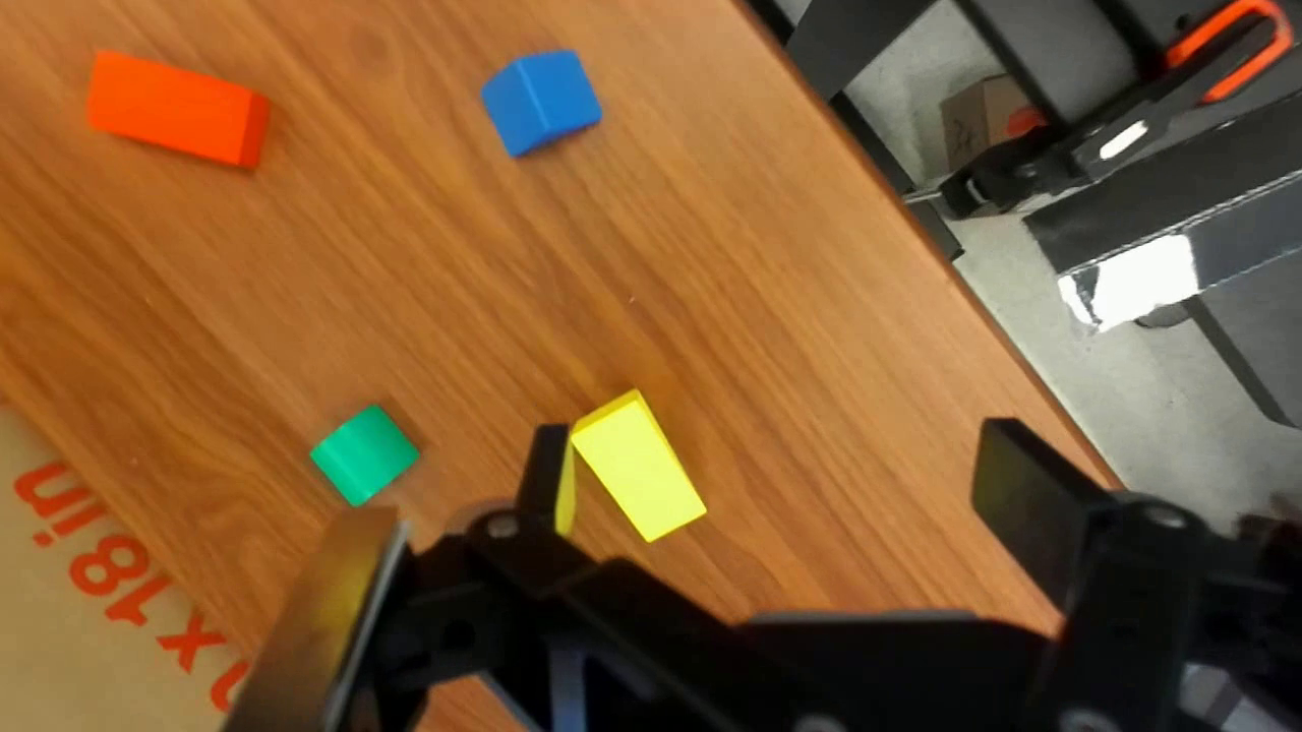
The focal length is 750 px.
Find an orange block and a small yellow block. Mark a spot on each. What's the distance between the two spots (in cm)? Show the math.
Orange block: pixel (175, 110), depth ≈ 28.1 cm
Small yellow block: pixel (639, 465), depth ≈ 29.9 cm
Difference across the image ≈ 22.1 cm
Depth difference = 29.9 − 28.1 = 1.8 cm
Total distance = √(difference across the image² + depth difference²) = √(22.1² + 1.8²) = 22.2 cm
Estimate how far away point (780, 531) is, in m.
0.317
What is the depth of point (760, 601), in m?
0.323
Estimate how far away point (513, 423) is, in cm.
31.4
